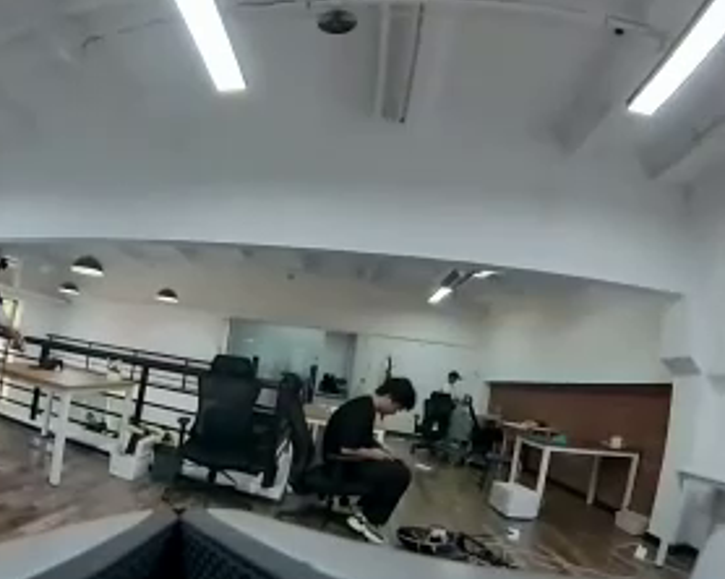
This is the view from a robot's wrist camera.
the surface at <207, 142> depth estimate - 3.54 m
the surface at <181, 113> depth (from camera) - 3.58 m
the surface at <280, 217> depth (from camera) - 3.43 m
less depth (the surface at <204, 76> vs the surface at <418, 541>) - the surface at <418, 541>
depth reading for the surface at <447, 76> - 3.29 m
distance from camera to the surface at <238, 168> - 3.50 m
